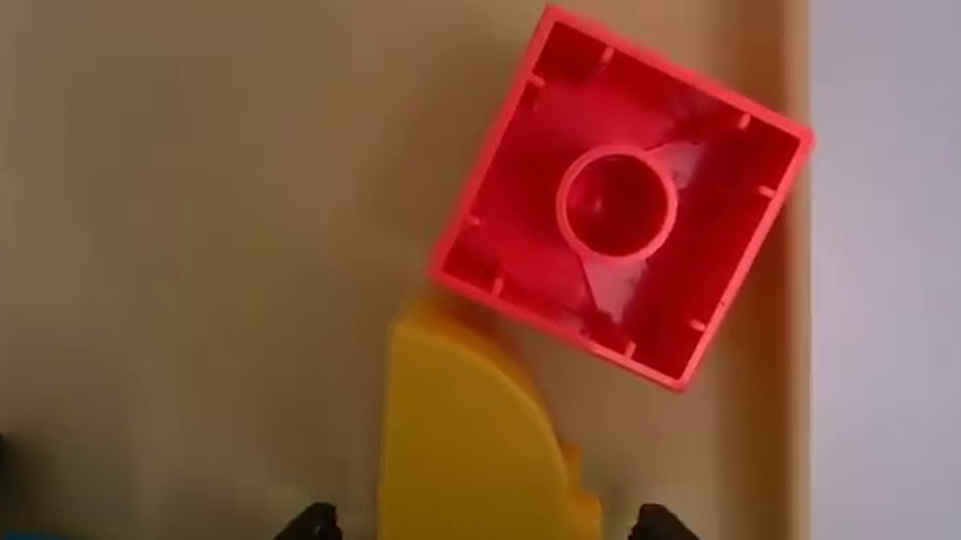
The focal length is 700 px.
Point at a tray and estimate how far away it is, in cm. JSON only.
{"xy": [205, 84], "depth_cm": 9.6}
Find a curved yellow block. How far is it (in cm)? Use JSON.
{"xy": [487, 517], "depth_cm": 7.1}
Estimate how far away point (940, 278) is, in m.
0.100
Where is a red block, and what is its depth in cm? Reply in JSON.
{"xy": [626, 191], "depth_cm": 8.3}
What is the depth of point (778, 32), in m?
0.093
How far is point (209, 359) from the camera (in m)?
0.102
